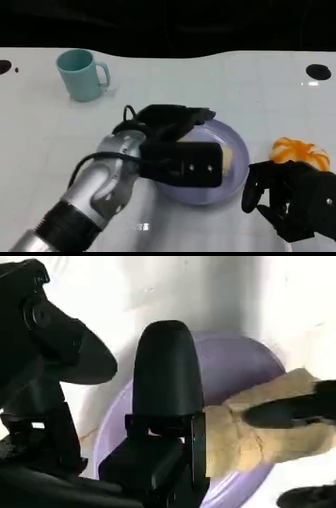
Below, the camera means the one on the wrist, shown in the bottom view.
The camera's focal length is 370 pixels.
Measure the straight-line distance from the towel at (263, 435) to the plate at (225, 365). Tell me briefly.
From the towel at (263, 435) to the plate at (225, 365) it is 7.2 centimeters.

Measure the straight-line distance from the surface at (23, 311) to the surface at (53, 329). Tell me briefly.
From the surface at (23, 311) to the surface at (53, 329) it is 1.1 centimeters.

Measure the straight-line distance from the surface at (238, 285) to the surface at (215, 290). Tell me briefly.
From the surface at (238, 285) to the surface at (215, 290) it is 2.3 centimeters.

